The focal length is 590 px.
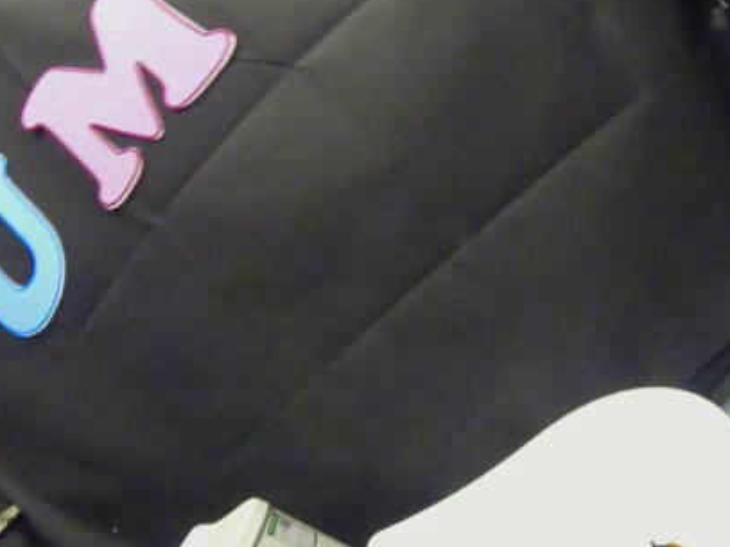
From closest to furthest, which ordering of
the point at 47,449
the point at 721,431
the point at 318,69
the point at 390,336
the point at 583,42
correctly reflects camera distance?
the point at 721,431, the point at 583,42, the point at 318,69, the point at 390,336, the point at 47,449

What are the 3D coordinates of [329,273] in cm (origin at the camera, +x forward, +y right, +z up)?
(83.5, -5.2, 0.1)

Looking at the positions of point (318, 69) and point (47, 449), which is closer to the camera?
point (318, 69)

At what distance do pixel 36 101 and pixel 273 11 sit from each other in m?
0.471

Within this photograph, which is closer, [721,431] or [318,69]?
[721,431]

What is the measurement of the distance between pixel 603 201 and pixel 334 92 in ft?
1.303

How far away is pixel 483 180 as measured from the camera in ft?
2.461

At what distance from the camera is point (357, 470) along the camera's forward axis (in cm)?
94.2

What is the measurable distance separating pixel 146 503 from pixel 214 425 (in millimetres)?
334

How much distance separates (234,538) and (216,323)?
1.378 ft

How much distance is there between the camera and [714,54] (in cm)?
65.3

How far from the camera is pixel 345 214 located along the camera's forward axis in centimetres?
80.3

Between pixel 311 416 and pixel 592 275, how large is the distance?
50.6 cm

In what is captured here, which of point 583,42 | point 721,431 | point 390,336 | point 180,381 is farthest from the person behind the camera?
point 180,381

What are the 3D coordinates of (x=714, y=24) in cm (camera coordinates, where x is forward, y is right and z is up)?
(64.6, 45.6, 41.8)

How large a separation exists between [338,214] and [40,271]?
59.0cm

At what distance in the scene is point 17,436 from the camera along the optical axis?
3.665 ft

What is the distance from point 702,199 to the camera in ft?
2.298

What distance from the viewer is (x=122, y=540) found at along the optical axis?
115.7 centimetres

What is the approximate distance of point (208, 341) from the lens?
915mm

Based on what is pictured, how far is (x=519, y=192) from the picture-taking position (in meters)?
0.746

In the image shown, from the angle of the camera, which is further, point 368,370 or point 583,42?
point 368,370

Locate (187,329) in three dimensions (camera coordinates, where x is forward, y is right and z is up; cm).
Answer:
(91.8, -29.0, -9.6)
